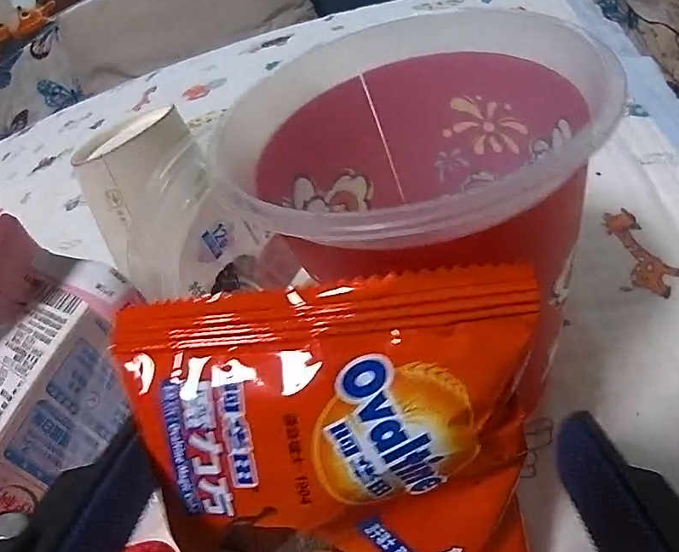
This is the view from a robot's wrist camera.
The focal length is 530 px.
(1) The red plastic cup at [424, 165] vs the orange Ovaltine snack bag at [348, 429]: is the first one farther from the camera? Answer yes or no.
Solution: Yes
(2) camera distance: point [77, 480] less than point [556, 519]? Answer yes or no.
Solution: Yes
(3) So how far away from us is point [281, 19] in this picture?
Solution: 104.6 cm
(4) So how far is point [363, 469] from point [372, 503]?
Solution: 1.1 cm
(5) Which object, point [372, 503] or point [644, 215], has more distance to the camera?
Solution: Point [644, 215]
